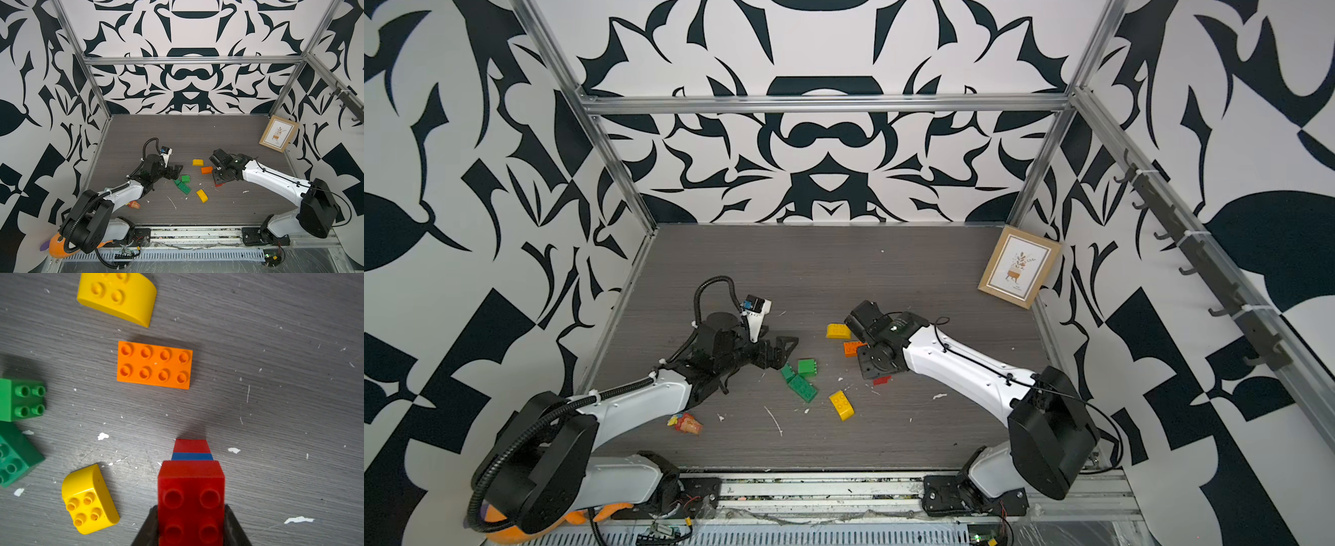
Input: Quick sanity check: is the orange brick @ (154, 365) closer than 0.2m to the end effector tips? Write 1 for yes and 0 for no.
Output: 1
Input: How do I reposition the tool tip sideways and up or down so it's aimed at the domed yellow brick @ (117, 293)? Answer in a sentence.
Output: Correction is 0.061m to the left and 0.109m up.
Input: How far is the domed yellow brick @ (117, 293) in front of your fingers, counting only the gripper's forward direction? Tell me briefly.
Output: Looks like 0.095m.
